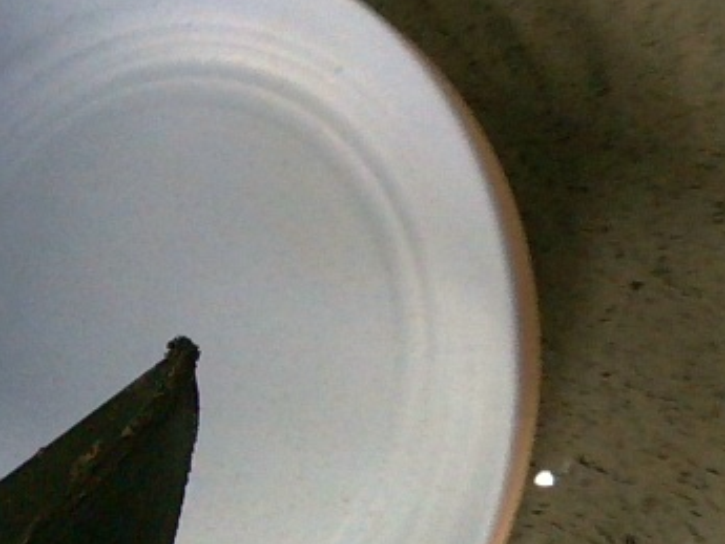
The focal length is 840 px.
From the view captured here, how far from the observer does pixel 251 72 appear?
0.243 m

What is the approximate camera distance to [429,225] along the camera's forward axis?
0.210 meters

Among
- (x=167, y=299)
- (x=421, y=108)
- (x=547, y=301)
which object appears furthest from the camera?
(x=167, y=299)

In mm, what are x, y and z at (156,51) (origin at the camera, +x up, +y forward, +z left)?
(66, 255, 61)

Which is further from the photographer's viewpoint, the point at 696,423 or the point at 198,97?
the point at 198,97

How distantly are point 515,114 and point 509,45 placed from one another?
0.021 meters

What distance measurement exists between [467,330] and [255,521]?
0.079 metres

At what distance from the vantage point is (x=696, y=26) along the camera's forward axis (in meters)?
0.210

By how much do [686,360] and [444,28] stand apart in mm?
116

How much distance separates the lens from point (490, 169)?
0.189 m

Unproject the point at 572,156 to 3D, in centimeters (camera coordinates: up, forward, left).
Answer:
(3.1, 22.0, -5.7)

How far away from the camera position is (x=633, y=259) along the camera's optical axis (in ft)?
0.689

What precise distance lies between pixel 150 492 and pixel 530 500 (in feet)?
0.474

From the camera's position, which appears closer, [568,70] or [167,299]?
[568,70]

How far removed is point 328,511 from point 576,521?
63 mm

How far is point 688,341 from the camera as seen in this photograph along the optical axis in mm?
202

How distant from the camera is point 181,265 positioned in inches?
9.71

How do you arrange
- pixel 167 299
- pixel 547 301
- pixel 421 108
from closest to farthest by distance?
pixel 421 108
pixel 547 301
pixel 167 299

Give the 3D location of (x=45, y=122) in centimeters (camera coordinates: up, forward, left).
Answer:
(4.6, 26.6, 9.6)

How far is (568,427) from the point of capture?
0.213m

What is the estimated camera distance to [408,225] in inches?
8.46
